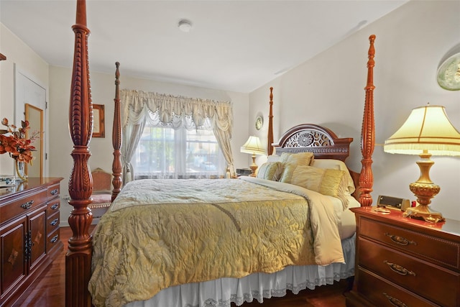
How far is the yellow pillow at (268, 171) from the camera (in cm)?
273.6
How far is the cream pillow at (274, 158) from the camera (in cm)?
321.3
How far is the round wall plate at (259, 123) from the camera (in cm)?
442.2
